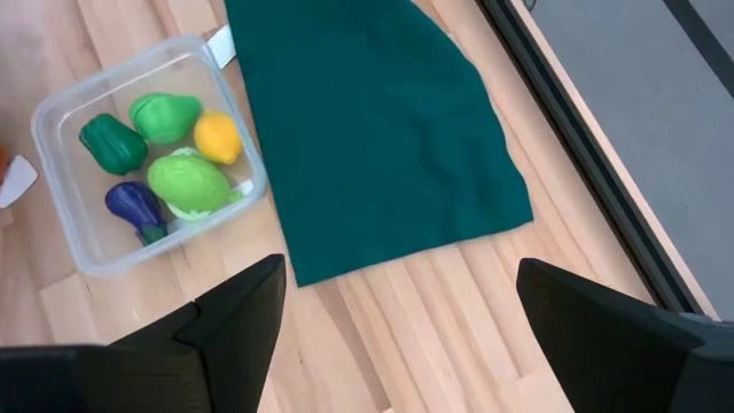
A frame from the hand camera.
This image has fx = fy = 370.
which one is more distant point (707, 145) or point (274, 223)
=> point (707, 145)
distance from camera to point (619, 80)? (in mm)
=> 1228 millimeters
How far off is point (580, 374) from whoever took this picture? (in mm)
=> 83 millimeters
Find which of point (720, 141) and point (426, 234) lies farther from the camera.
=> point (720, 141)
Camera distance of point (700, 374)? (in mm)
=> 58 millimeters
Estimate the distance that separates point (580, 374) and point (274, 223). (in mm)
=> 309 millimeters
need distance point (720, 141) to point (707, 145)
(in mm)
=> 42 millimeters
